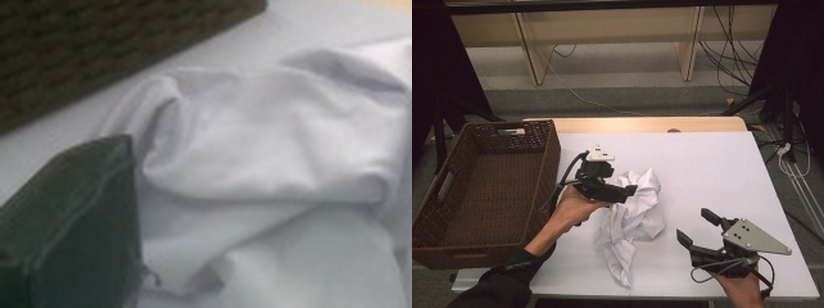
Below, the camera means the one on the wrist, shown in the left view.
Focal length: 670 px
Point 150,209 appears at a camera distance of 25.2 cm.
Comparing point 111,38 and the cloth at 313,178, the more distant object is point 111,38.
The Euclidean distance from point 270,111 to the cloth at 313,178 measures 3.2 cm.
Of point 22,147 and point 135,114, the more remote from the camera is point 22,147.
